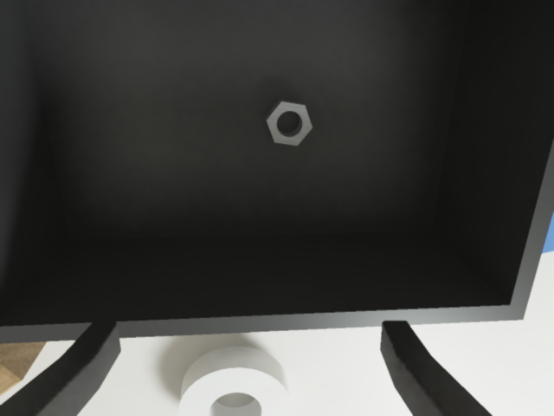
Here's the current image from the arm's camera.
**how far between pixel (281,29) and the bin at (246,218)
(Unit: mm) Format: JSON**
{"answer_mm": 95}

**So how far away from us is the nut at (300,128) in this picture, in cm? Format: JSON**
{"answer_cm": 19.8}

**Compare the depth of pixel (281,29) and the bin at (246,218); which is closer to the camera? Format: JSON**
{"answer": "pixel (281,29)"}

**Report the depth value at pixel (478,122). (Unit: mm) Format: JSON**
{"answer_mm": 187}

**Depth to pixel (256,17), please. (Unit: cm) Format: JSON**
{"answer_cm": 18.6}

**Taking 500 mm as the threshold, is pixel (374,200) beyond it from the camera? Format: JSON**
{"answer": false}

